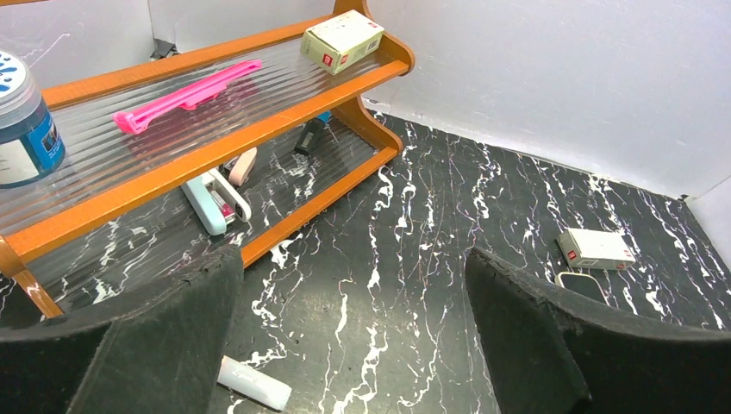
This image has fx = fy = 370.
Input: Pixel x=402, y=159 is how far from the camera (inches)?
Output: 25.1 inches
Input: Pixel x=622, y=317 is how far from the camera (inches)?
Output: 3.1 inches
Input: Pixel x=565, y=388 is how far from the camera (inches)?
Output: 3.1 inches
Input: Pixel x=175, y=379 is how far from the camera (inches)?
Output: 3.8 inches
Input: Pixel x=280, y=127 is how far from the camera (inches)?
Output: 14.6 inches
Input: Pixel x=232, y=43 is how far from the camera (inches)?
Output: 16.6 inches
